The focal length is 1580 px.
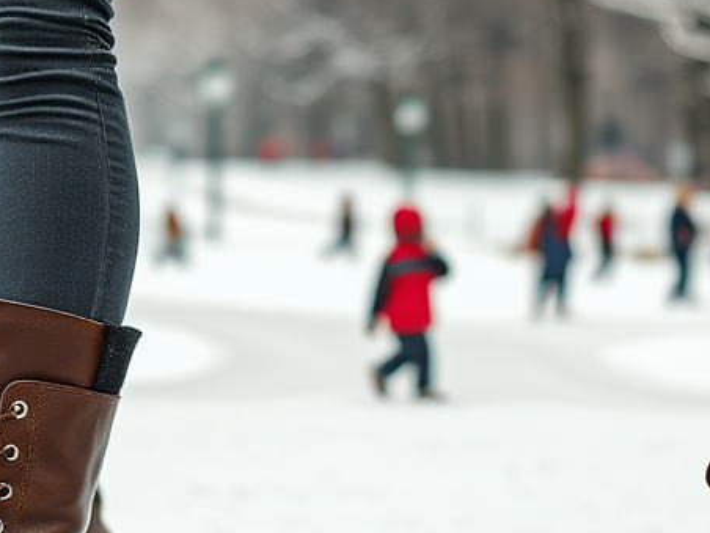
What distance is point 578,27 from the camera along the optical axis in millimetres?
40608

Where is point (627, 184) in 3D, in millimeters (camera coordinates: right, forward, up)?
(7485, 43475, 2238)

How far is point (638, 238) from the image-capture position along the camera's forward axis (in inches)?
1303

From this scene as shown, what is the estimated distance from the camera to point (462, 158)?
165 ft

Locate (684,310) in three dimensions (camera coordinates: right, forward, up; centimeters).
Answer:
(392, 1878, -52)

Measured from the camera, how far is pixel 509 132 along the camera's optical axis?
52300 millimetres

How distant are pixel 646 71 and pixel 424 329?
40.2m

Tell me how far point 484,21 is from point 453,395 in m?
37.3

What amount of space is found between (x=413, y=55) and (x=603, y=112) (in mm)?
12492

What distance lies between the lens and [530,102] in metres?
51.9

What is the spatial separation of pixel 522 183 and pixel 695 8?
16.9 metres

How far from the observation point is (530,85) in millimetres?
48906

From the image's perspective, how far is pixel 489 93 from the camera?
4884 cm

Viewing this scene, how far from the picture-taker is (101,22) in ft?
6.34

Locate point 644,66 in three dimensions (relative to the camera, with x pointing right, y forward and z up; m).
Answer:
(8.71, 47.72, 5.99)

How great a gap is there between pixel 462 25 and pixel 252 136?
1400 centimetres

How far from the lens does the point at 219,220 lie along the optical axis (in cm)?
3220

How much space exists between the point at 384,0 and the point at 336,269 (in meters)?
23.3
